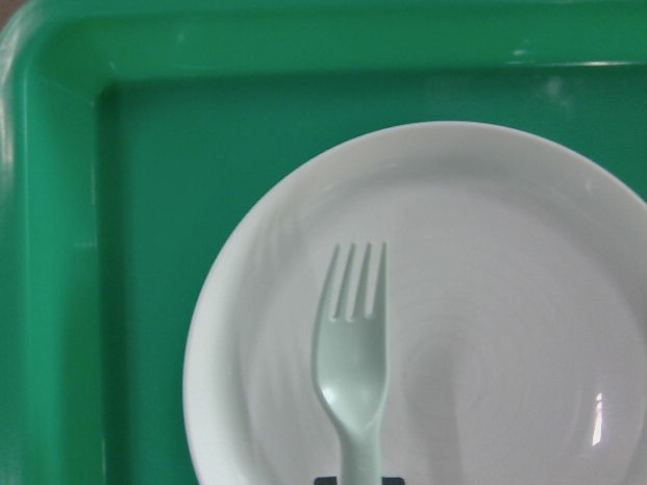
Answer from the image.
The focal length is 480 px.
The z-distance from the camera to the white plate at (480, 308) is 182 millimetres.
The depth of the pale whitish fork at (351, 359) is 166 millimetres.
From the lens, the surface at (594, 76) is about 189 millimetres away.
The surface at (453, 339) lies at roughly 181 millimetres from the camera.
